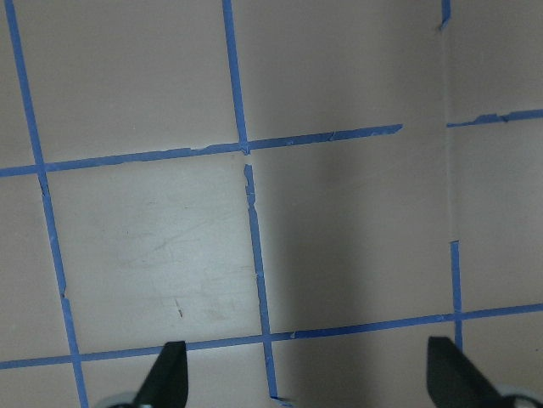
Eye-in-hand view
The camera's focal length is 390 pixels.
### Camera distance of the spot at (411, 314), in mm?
494 mm.

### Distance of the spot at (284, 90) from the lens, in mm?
454 mm.

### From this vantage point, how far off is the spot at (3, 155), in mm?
460 mm.

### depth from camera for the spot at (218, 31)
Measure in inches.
17.5 in.

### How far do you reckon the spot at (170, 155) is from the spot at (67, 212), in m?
0.141 m.

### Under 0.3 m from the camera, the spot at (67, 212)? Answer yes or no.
No.

